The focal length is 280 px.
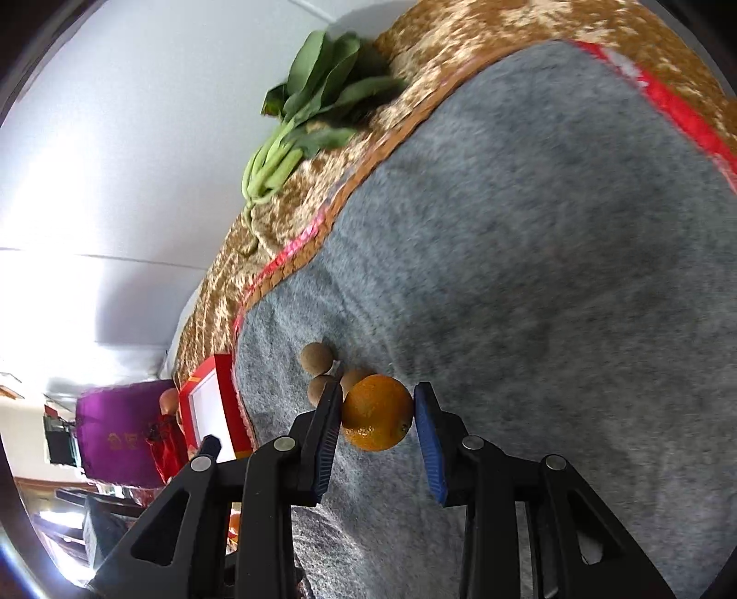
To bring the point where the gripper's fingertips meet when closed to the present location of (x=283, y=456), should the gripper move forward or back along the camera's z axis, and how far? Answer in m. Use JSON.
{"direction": "back", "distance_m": 0.060}

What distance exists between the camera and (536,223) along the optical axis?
0.10m

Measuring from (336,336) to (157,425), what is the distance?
0.55 meters

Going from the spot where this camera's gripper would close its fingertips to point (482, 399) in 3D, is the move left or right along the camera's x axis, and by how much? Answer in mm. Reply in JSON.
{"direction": "right", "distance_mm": 47}

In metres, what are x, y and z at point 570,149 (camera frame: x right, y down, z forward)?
(0.079, -0.068, 0.080)

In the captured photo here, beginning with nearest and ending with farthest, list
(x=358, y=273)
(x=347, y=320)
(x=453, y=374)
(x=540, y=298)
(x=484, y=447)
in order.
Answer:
1. (x=484, y=447)
2. (x=540, y=298)
3. (x=453, y=374)
4. (x=358, y=273)
5. (x=347, y=320)

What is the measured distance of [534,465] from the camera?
0.217 feet

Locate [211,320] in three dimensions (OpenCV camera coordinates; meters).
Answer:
(-0.226, 0.007, 0.343)

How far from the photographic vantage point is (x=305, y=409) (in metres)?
0.21

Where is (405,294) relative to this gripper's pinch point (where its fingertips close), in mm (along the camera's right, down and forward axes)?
(13, -47, 9)

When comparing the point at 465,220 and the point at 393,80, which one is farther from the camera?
the point at 393,80

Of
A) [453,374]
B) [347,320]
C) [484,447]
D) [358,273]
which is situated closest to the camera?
[484,447]

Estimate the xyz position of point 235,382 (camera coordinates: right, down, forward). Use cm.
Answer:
(-14.9, 7.0, 26.9)

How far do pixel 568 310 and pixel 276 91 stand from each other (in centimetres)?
26.0

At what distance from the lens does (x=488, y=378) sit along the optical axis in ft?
0.38

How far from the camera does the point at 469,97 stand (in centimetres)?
10.1

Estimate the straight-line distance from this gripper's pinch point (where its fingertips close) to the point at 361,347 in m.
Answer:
0.05

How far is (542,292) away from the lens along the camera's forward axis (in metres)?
0.10

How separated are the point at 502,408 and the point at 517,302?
0.05 meters

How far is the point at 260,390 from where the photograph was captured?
0.809ft

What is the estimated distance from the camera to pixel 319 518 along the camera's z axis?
19.5 centimetres

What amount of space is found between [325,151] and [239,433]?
28.9 centimetres

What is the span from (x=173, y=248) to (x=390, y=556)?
0.43 metres

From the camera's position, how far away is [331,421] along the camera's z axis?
92mm

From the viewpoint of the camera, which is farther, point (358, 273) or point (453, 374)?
point (358, 273)

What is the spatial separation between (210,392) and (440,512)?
37.0cm
